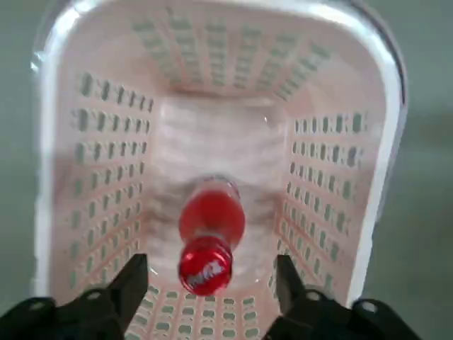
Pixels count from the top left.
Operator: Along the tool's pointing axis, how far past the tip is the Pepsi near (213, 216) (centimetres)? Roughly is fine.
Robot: 3 cm
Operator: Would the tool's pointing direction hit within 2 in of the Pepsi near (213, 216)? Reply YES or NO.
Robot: YES
